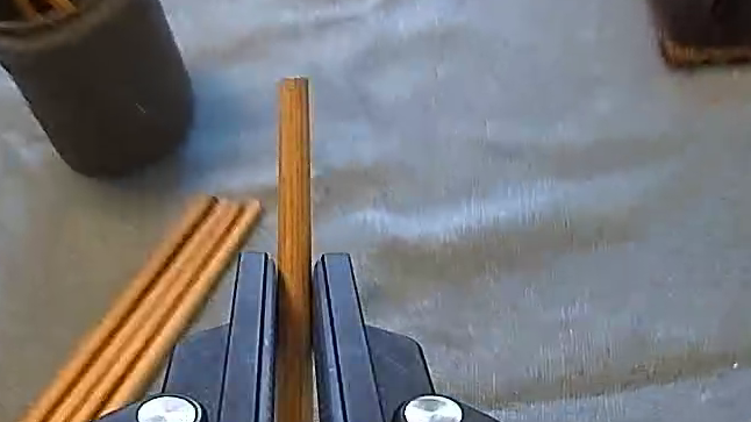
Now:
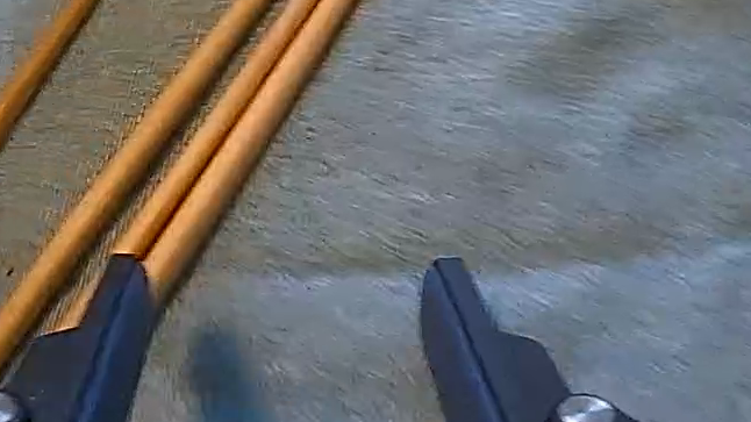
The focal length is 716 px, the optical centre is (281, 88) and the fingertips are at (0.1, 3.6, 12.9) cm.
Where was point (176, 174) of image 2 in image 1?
[114, 372]
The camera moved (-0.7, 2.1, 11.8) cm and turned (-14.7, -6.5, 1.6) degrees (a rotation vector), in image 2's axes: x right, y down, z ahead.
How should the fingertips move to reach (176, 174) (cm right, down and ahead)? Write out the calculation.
Match in image 1: (114, 372)
Lens distortion: too large to triangulate
Estimated depth ≈ 15.7 cm
Right of the camera = (x - centre x) * depth / focal length = (176 - 281) * 15.7 / 716 = -2.3 cm
Down from the camera = (y - centre y) * depth / focal length = (174 - 88) * 15.7 / 716 = 1.9 cm
From the fingertips = (right, down, depth) - fingertips = (-2.3, 1.9, 15.7) - (0.1, 3.6, 12.9) = (-2.4, -1.7, 2.8) cm
Between the fingers? no
